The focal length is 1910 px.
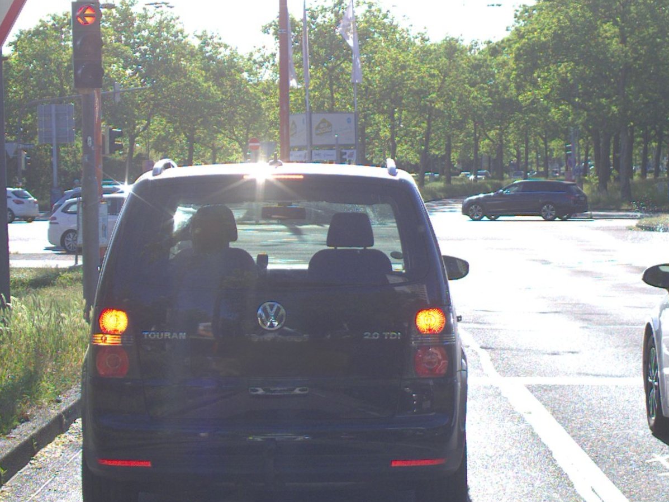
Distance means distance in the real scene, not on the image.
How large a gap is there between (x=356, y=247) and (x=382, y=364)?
19.9 inches

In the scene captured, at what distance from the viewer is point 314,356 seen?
8102 millimetres

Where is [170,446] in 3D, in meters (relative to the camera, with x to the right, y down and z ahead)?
(-0.69, 0.81, 8.02)

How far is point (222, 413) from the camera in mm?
7974

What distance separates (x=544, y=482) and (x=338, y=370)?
228 centimetres

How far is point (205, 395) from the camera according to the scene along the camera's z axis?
8110 mm

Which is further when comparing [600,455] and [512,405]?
[512,405]

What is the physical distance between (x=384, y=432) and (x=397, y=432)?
56 mm

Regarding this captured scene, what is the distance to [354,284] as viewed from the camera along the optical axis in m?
8.03

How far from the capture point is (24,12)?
1446 centimetres

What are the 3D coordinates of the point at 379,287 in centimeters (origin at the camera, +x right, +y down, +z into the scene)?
(21, 17, 900)

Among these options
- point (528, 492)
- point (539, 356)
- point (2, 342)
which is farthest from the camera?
point (539, 356)

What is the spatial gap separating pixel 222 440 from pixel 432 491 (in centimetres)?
102

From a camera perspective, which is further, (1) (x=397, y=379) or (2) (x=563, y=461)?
(2) (x=563, y=461)

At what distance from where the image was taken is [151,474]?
8043 mm

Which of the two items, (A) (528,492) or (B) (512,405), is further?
(B) (512,405)

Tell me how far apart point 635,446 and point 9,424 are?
371 cm

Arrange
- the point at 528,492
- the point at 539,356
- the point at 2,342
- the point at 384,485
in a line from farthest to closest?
the point at 539,356 > the point at 2,342 > the point at 528,492 > the point at 384,485

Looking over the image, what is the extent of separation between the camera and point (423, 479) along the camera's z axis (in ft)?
26.2

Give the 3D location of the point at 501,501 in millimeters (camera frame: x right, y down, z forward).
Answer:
(819, 1214, 9397)

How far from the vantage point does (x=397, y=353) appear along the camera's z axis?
7948 millimetres

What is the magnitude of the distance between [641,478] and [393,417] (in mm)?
2546

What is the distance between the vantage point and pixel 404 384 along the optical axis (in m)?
7.92
